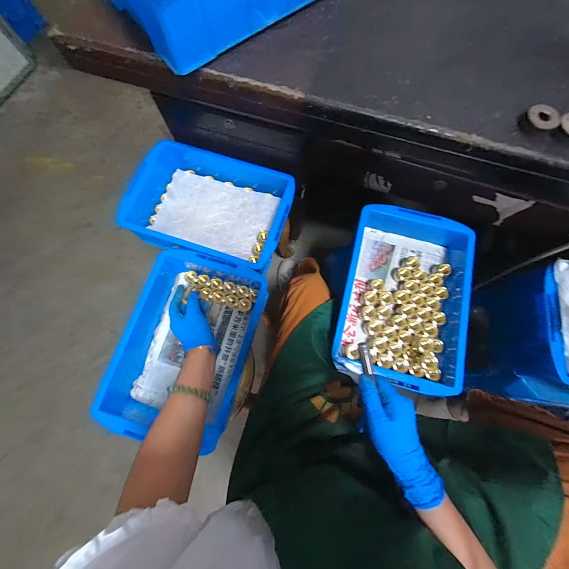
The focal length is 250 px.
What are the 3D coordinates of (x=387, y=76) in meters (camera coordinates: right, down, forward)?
(0.150, -0.304, 0.371)

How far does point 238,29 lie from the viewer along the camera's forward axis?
1.200 ft

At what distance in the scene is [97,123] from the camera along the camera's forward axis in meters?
1.259

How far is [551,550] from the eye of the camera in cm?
33.4

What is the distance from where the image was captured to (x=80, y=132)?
1.260 metres

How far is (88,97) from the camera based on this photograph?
1239mm

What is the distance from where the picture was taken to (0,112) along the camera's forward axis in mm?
1228

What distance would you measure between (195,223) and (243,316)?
26.3cm

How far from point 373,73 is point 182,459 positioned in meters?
0.592

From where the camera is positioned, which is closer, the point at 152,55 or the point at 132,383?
the point at 152,55

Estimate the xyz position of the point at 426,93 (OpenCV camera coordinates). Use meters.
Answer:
(0.206, -0.275, 0.367)

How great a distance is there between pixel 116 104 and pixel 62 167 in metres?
0.402

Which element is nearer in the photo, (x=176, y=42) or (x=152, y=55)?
(x=176, y=42)

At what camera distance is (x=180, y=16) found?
0.307 meters

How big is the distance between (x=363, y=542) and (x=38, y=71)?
220.8 cm

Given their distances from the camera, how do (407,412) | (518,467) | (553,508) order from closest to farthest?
1. (407,412)
2. (553,508)
3. (518,467)

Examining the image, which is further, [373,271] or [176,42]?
[373,271]

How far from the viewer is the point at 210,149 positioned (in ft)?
2.041

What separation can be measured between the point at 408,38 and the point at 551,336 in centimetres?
58.2

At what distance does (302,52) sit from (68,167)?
4.437ft

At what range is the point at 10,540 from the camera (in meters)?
0.931

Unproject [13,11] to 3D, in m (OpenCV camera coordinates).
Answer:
(-1.271, -1.280, 1.194)

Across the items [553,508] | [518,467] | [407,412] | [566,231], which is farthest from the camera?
[566,231]
